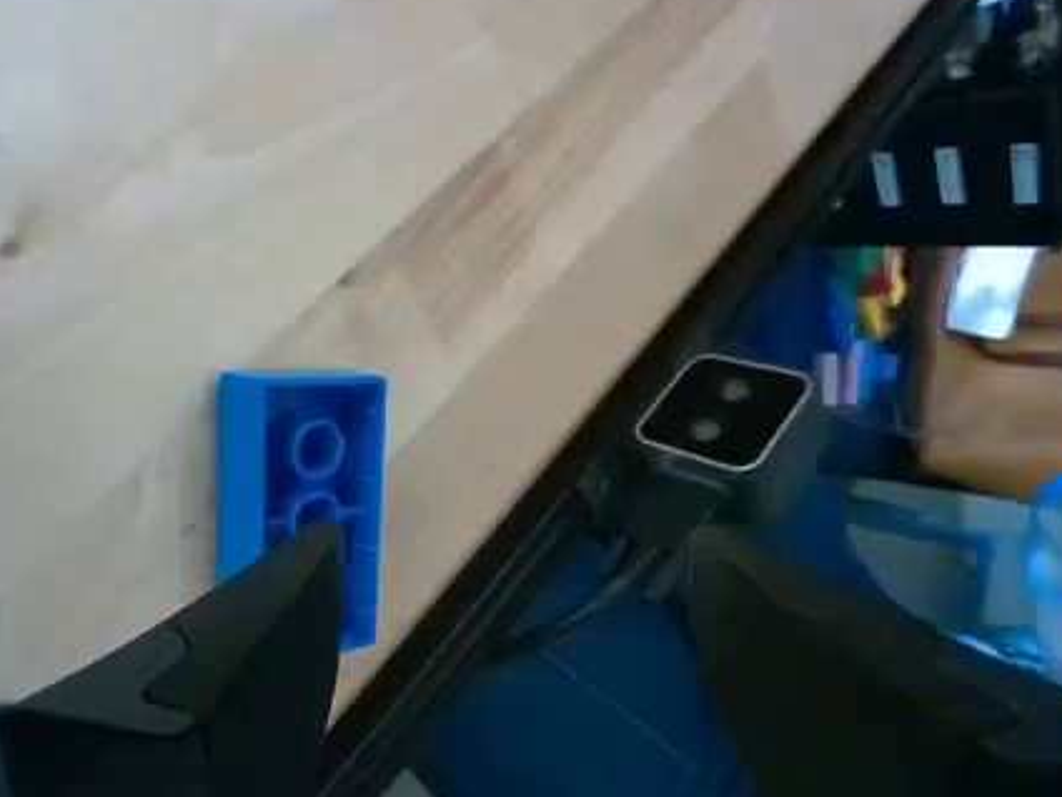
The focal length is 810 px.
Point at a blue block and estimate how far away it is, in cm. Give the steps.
Position in the image: (301, 414)
Endpoints: (221, 506), (381, 512)
Size in the image = sqrt((381 - 221)^2 + (512 - 506)^2) = 160 px
True size ≈ 3.6 cm
Distance from the camera = focal length * true size / size in the image = 810 * 3.6 / 160 = 18.2 cm
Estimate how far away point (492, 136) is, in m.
0.224
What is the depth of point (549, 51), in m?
0.232
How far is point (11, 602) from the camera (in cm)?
16.4
